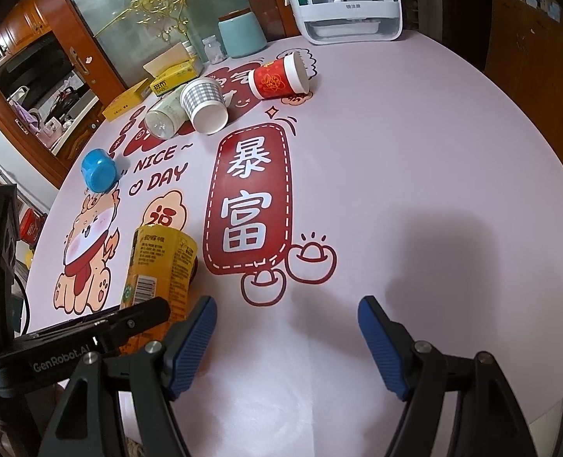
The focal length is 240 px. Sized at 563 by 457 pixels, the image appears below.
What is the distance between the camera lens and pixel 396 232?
18.6cm

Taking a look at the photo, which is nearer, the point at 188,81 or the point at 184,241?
the point at 184,241

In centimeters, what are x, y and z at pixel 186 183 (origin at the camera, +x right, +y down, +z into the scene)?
(-12.1, -5.8, 28.4)

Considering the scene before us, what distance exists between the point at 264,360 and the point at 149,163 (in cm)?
34.3

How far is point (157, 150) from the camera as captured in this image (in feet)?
1.16

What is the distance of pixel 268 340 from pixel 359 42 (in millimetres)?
620

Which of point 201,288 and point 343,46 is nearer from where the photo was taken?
point 201,288

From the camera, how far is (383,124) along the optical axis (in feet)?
0.83

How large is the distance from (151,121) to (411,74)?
456 millimetres

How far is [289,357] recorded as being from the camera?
159 mm

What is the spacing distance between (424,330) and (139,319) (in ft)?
0.65

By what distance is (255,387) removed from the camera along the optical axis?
15.2 cm

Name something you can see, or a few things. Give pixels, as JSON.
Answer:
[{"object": "teal canister", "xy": [242, 32]}, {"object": "white appliance", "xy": [348, 3]}]

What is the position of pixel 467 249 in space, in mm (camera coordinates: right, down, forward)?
(161, 17, 160)

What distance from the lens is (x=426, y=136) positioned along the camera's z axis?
229mm

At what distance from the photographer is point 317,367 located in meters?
0.15

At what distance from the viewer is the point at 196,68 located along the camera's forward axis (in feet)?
1.63
